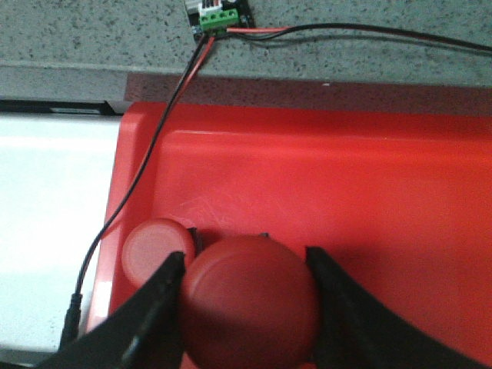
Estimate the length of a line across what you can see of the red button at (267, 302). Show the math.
Physical size ≈ 3.3 cm
Edges: (181, 302), (318, 302)
Size in the image = 318 - 181 = 137 px
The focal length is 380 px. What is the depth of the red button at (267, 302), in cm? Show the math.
Distance from the camera = focal length · physical size / size in the image = 380 · 3.3 / 137 = 9.2 cm
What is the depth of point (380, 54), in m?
0.212
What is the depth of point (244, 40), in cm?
21.4
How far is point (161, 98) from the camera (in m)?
0.243
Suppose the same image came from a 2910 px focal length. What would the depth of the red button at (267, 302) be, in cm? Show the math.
Distance from the camera = focal length · physical size / size in the image = 2910 · 3.3 / 137 = 70.1 cm
